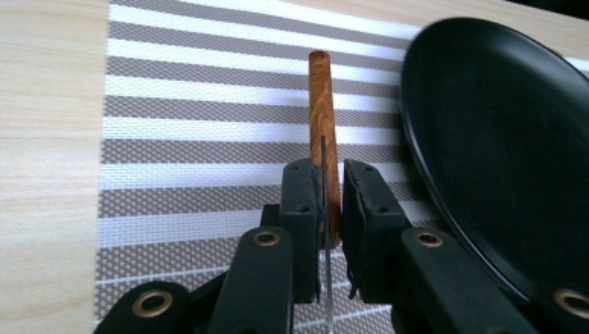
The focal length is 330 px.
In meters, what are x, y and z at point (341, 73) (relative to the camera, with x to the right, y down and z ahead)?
(0.029, -0.056, 0.200)

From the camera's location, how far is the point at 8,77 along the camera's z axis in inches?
5.34

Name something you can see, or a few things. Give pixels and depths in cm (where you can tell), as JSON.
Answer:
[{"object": "black plate", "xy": [510, 156], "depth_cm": 20.5}, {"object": "striped placemat", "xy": [198, 119], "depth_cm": 15.4}, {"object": "wooden-handled knife", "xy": [321, 104]}]

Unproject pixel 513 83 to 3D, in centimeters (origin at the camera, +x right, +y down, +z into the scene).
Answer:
(15.9, -6.1, 23.6)

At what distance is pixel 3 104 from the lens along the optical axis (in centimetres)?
13.0

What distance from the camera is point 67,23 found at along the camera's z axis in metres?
0.156

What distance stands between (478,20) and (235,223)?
21.8 cm

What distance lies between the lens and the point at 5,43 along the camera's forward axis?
142 millimetres

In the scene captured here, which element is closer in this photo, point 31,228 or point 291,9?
point 31,228

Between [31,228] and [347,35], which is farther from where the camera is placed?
[347,35]

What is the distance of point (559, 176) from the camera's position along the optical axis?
0.693 feet

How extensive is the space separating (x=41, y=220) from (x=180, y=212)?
4.6cm

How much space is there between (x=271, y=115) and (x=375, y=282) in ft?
0.358

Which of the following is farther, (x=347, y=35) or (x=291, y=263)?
(x=347, y=35)

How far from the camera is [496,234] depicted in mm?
169

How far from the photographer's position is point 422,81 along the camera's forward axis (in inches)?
7.62

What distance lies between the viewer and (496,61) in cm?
23.5

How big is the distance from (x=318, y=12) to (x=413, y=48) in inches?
2.76
